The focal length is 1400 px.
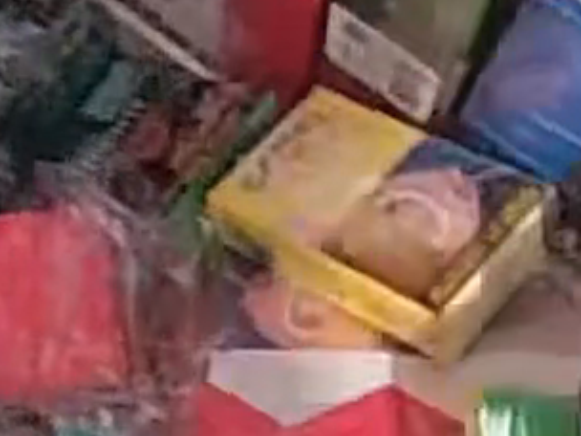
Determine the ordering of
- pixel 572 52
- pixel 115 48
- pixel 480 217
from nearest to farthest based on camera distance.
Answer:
1. pixel 572 52
2. pixel 480 217
3. pixel 115 48

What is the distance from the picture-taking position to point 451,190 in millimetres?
416

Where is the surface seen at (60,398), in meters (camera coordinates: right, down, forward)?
(-0.064, 0.050, 0.388)

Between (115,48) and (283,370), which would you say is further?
(115,48)

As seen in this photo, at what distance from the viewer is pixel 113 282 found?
412mm

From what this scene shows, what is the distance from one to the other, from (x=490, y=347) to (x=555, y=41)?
9.3 cm

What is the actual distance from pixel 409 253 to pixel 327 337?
0.04 metres

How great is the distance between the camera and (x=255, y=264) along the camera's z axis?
1.437 ft

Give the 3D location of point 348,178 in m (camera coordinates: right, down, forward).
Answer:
(0.017, -0.012, 0.426)

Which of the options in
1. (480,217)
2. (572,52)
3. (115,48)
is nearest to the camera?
(572,52)

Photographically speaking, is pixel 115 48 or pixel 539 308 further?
pixel 115 48

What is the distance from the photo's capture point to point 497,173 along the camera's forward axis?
41.6 cm

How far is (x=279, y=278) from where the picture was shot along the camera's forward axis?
0.43m

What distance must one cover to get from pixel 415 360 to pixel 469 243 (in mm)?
38

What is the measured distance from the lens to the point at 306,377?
1.356ft

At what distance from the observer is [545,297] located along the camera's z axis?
0.42 meters

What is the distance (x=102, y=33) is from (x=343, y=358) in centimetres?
17.7

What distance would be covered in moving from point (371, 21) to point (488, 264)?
83 millimetres

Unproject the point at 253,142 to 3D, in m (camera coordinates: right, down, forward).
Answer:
(-0.012, -0.024, 0.445)

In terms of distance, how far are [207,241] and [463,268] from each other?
85 mm

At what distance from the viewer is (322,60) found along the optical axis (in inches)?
18.10

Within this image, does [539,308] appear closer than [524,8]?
No

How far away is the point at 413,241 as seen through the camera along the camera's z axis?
409mm
